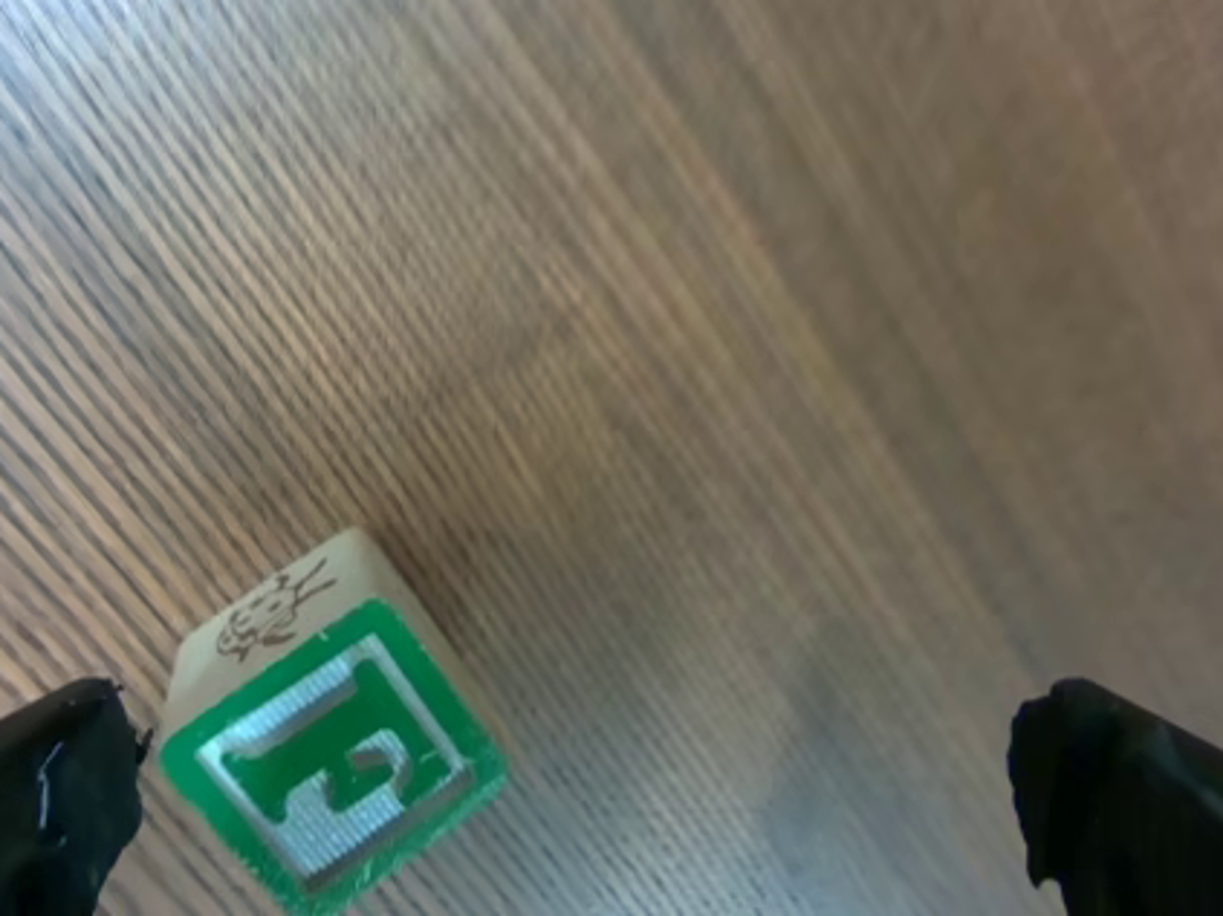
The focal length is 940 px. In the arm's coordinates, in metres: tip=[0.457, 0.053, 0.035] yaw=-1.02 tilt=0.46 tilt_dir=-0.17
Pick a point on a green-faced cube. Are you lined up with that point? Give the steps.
Green-faced cube: pixel (333, 758)
Going straight down, the gripper lands at: (480, 588)
Gap right in the image ≈ -0.024 m
Gap up in the image ≈ -0.006 m
Image right, in the arm's axes = (cos(yaw), sin(yaw)) = (cos(-1.02), sin(-1.02)) = (0.523, -0.852)
Image up, in the arm's axes = (-sin(yaw), cos(yaw)) = (0.852, 0.523)
Move = gap right · image right + gap up · image up = -0.024 · (0.523, -0.852) + (-0.006) · (0.852, 0.523) = (-0.018, 0.017) m
Goal = tip + move = (0.457, 0.053) + (-0.018, 0.017) = (0.439, 0.070) m
Distance to move = √((-0.018)² + 0.017²) = 0.025 m
Lined up (within 0.02 m)? 0.025 ≥ 0.02, so no
